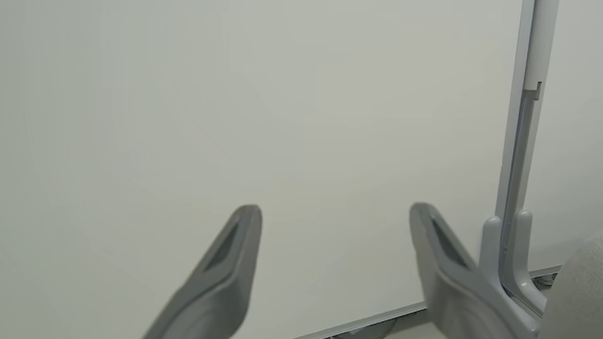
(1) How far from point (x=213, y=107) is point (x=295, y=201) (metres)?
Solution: 0.189 m
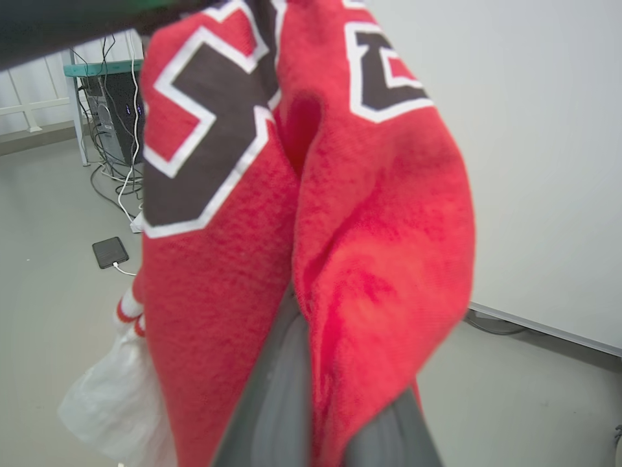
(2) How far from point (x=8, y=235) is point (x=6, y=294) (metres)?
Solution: 0.401 m
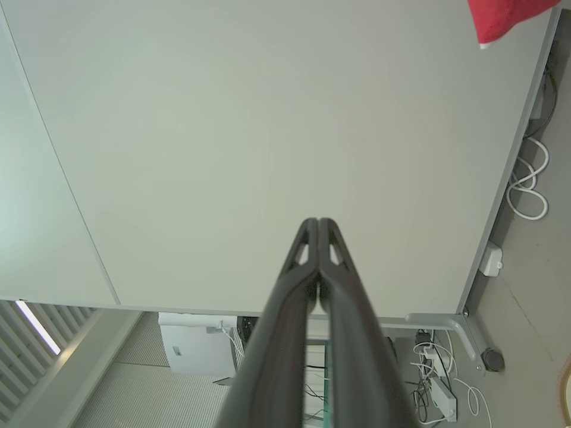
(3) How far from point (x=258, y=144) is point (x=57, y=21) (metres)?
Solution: 0.481 m
